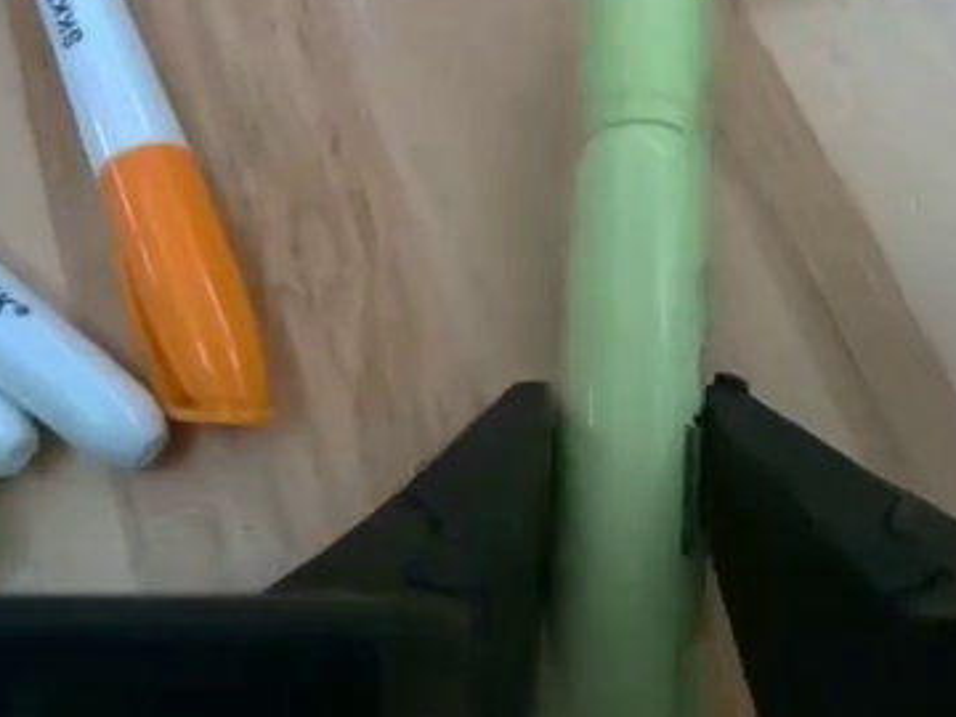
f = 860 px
[request] If you're looking at the orange marker located at x=192, y=317 in the image and want to look at the green marker located at x=630, y=574 next, which way do you shift your gaze, left or right?
[reply] right
[request] If a robot mixed up left and right and fetched what it thought was the right one of the orange marker located at x=192, y=317 and the green marker located at x=630, y=574 in this image, which would it bring, the orange marker located at x=192, y=317 or the green marker located at x=630, y=574?
[reply] the orange marker
